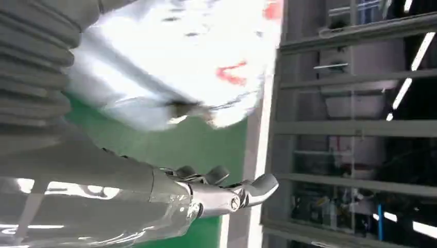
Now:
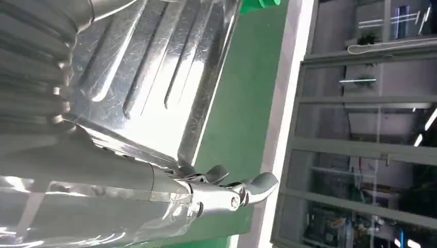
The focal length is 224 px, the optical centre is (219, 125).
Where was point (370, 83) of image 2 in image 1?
[343, 68]
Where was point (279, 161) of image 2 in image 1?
[262, 148]
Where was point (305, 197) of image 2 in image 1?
[290, 177]
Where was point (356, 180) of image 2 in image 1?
[335, 159]
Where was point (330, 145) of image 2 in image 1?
[309, 128]
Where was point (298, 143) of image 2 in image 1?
[279, 128]
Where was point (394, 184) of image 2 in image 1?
[369, 160]
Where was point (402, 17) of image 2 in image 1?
[367, 4]
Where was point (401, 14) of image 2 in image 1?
[366, 1]
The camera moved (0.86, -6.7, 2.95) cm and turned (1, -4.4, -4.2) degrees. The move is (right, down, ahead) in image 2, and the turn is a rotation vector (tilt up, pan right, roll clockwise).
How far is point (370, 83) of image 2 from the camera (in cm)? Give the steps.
Match in image 1: (343, 68)
Lens distortion: small
Corrected for the turn = (343, 68) rotated by (-1, 4.4, 4.2) degrees = (370, 80)
Parallax in y = 80 - 83 = -3 px, too small to triangulate
Depth ≈ 252.1 cm
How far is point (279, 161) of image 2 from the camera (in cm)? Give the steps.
Match in image 1: (262, 148)
Lens distortion: small
Corrected for the turn = (262, 148) rotated by (-1, 4.4, 4.2) degrees = (278, 156)
Parallax in y = 156 - 161 = -5 px, too small to triangulate
Depth ≈ 258.5 cm
